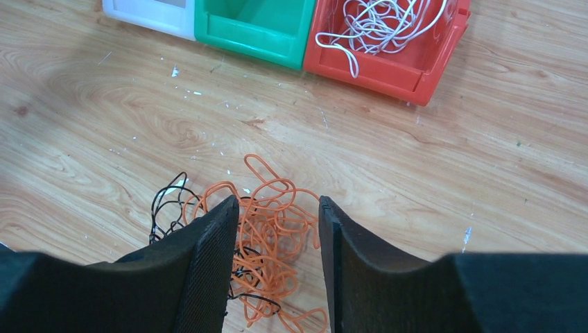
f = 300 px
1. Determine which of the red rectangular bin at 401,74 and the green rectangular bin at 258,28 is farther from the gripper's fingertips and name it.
green rectangular bin
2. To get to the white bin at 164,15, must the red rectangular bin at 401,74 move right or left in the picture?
left
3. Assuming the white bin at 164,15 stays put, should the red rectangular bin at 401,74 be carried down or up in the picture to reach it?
up
